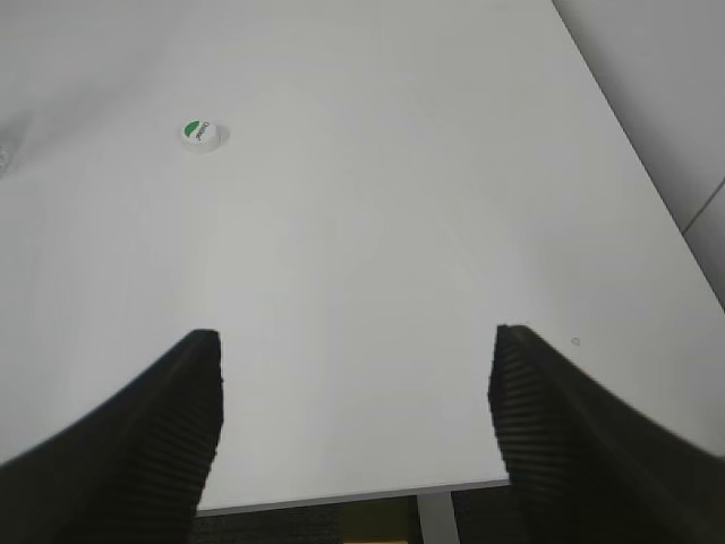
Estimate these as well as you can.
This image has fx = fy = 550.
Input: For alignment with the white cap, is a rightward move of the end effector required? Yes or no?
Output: no
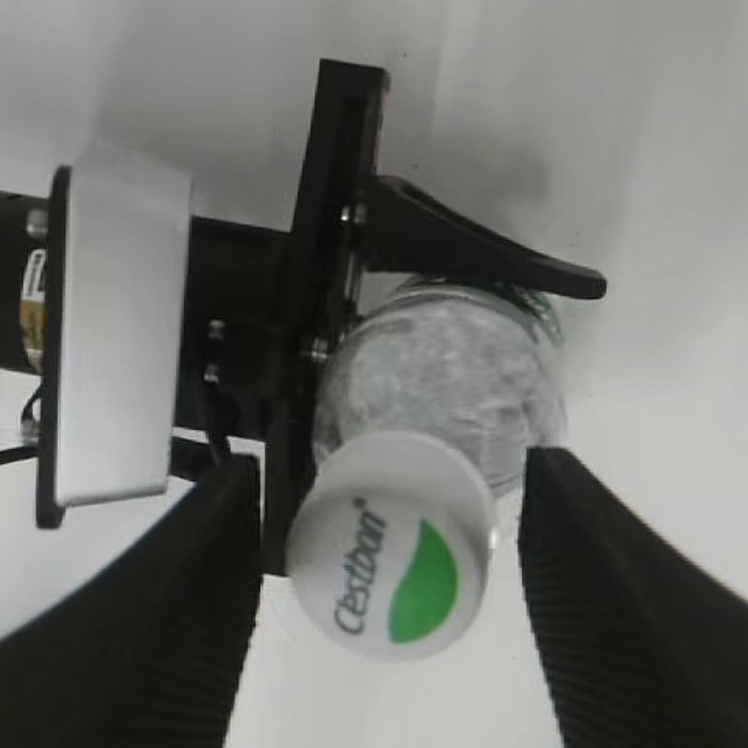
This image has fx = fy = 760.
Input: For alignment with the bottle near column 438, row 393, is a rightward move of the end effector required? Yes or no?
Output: yes
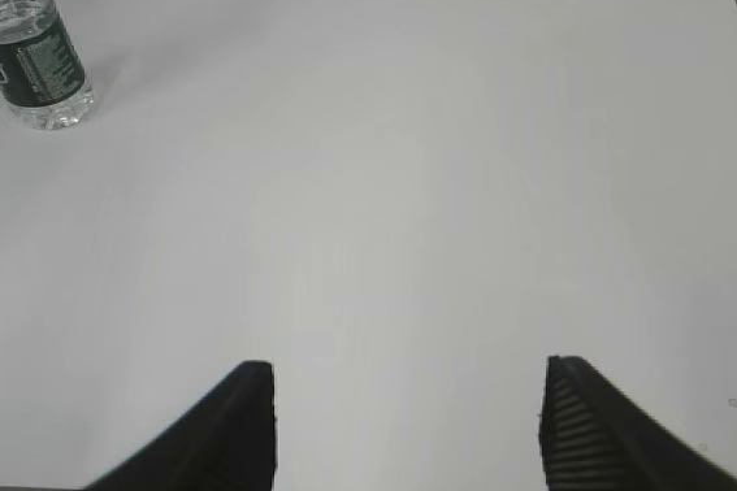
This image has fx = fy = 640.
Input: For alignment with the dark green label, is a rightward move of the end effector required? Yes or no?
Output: no
